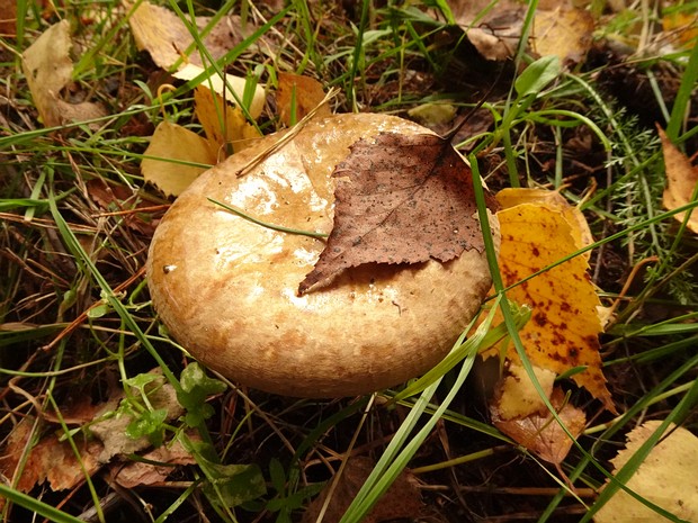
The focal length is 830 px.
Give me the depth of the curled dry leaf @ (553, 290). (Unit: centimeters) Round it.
23 cm.

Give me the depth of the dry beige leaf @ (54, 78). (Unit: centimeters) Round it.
26 cm.

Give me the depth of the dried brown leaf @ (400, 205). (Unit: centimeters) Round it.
20 cm.

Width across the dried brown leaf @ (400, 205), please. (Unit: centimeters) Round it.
3 cm.

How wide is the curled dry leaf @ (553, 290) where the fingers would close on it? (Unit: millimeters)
35 mm.

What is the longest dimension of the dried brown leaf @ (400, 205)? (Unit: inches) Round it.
2 in.

